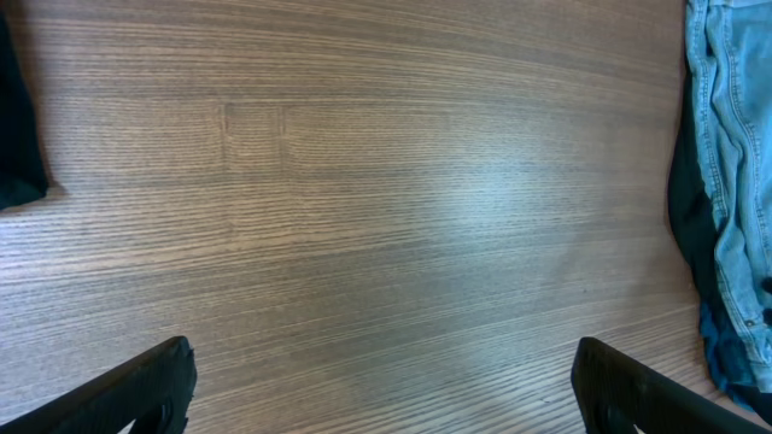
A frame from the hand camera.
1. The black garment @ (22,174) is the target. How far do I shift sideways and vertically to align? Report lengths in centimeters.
Adjust 17.9 centimeters left and 0.8 centimeters up.
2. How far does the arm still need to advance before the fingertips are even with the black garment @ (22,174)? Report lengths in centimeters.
Roughly 10.9 centimeters.
